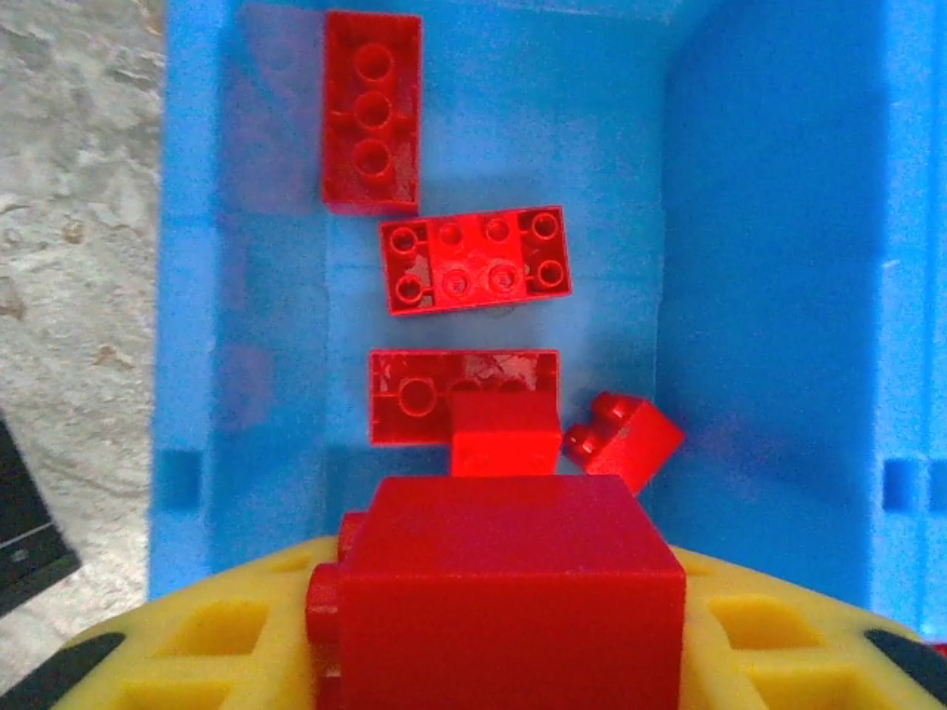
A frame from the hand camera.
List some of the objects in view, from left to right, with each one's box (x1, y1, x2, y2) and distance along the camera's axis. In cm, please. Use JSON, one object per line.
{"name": "black plastic part", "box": [0, 416, 80, 617], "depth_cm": 19.3}
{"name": "blue plastic bin", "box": [151, 0, 947, 638], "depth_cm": 16.7}

